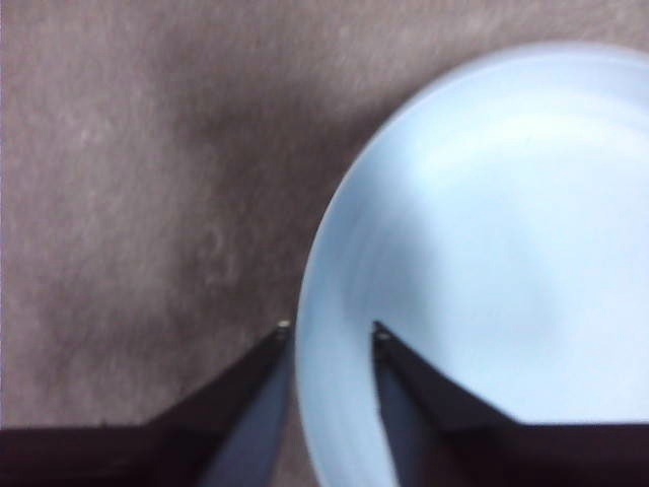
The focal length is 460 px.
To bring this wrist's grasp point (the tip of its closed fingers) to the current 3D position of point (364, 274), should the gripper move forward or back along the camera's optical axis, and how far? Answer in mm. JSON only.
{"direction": "forward", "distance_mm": 47}

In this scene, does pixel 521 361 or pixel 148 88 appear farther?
pixel 148 88

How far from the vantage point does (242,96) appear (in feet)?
0.651

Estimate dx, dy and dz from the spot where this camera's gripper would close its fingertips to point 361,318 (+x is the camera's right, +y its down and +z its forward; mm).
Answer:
(11, 2, 45)

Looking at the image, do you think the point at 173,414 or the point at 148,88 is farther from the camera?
the point at 148,88

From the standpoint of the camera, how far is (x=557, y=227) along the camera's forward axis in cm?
18.6

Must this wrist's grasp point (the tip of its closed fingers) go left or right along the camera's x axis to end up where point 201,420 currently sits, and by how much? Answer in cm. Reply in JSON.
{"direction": "left", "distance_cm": 2.3}

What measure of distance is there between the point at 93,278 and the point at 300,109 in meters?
0.109

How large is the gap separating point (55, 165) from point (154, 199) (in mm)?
44

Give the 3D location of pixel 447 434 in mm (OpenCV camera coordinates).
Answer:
(18, 30, 73)

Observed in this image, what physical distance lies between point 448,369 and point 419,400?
0.309ft

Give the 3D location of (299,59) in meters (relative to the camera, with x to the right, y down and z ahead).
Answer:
(-0.014, -0.081, 0.203)

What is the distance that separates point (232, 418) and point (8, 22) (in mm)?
217

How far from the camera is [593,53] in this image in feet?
0.679

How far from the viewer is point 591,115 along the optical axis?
0.186 metres

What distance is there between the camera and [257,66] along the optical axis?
0.202 meters

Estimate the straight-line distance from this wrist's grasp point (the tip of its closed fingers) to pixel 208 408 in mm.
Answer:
53

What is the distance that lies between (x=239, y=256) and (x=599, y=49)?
18.4cm

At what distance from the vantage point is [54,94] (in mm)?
196

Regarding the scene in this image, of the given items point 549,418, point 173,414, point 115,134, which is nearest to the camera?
point 173,414

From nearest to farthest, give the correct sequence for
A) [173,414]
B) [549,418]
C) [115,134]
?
[173,414]
[549,418]
[115,134]

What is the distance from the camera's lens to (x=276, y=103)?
0.198 m

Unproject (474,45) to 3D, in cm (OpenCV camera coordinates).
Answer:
(6.3, -8.9, 20.6)

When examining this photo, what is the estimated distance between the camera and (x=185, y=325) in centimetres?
17.9

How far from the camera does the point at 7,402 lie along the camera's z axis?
0.563ft

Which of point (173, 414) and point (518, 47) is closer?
point (173, 414)

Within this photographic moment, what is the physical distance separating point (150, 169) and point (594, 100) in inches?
7.12
